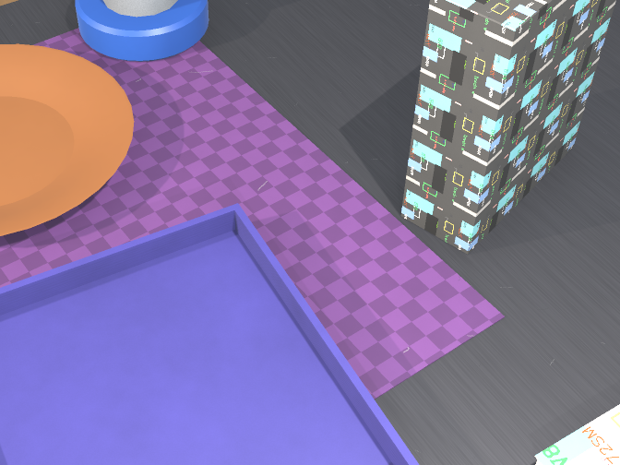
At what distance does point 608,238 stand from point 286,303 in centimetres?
26.7

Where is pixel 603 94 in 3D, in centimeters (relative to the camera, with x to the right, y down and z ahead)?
(27.1, -12.7, 92.4)

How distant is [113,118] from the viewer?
2.804ft

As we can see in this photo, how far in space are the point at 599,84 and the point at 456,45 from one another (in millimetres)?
318

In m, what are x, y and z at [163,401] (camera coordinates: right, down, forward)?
(-0.099, 0.115, 0.675)

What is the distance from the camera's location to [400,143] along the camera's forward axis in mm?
870

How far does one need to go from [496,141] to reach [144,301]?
0.281 metres

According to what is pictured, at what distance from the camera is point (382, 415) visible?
0.647m

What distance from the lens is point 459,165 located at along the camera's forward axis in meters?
0.730

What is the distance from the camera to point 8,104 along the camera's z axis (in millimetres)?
884

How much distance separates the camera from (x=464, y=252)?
78.1 centimetres

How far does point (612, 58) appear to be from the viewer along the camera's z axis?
0.963 meters

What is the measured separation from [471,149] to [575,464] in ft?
0.743

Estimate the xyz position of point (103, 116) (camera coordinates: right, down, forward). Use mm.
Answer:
(-179, -100, 861)

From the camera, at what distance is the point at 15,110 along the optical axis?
2.884 feet

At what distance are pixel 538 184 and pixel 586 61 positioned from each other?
0.371 feet

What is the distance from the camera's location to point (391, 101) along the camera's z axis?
909 mm

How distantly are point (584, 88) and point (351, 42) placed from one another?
251 mm
